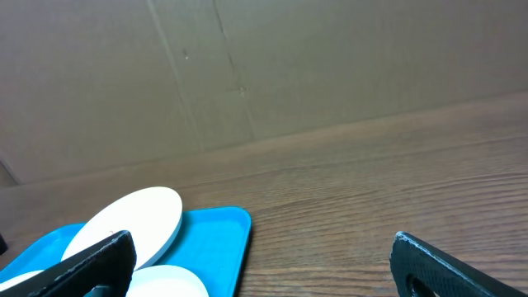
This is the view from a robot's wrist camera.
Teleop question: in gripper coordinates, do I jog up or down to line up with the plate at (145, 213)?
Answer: down
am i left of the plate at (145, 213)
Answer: Nope.
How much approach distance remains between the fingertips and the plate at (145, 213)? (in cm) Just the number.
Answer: 29.9
